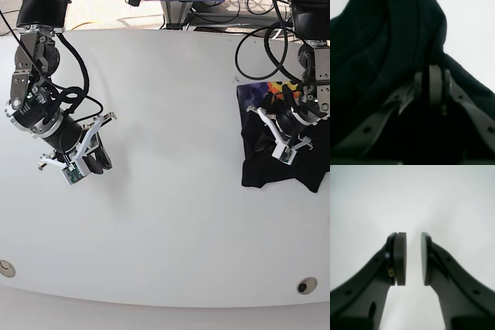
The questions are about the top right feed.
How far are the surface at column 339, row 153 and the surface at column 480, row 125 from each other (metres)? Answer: About 0.057 meters
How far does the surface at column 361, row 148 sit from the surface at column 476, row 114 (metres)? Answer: About 0.052 meters
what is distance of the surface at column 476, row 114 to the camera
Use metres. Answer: About 0.067 meters
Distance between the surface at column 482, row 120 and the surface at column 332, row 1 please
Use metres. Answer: About 0.163 meters
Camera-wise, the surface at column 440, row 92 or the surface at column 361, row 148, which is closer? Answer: The surface at column 361, row 148
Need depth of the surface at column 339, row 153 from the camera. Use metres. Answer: About 0.053 meters
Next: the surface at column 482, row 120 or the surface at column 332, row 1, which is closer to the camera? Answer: The surface at column 482, row 120
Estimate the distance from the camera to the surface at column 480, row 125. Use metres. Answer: About 0.060 meters
